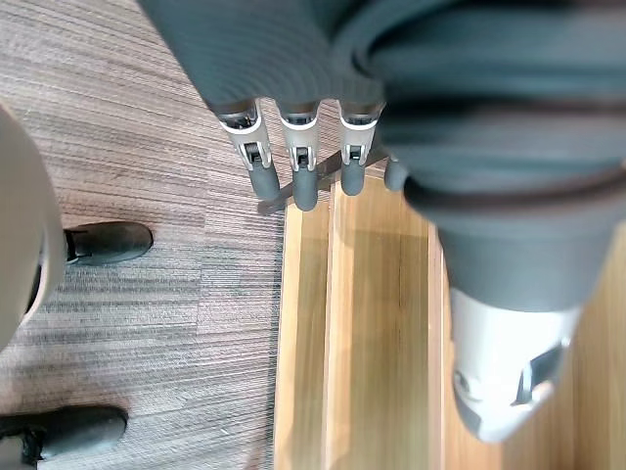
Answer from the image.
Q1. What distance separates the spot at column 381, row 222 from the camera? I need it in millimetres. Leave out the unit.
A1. 396

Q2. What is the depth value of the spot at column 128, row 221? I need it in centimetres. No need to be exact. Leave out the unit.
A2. 48

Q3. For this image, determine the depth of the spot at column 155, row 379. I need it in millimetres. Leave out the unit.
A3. 491

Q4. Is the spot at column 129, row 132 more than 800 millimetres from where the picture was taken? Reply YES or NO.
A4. NO

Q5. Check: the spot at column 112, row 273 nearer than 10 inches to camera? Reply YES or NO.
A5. NO

